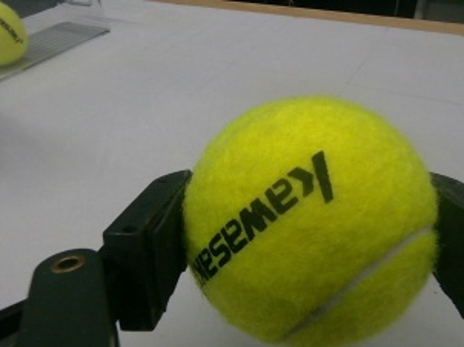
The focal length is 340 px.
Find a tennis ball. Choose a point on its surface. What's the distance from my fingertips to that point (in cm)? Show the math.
Where the fingertips would meet: pixel (302, 203), depth ≈ 11.2 cm
Tennis ball: pixel (311, 197), depth ≈ 6.8 cm
Forward = object depth − fingertip depth = 6.8 − 11.2 = -4.4 cm
Right of the fingertips ≈ -0.2 cm
Down from the fingertips ≈ -0.4 cm
Distance = √(forward² + right² + down²) = √((-4.4)² + (-0.2)² + (-0.4)²) = 4.4 cm
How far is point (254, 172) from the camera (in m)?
0.072
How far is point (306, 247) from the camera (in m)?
0.069
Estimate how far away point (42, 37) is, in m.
0.366
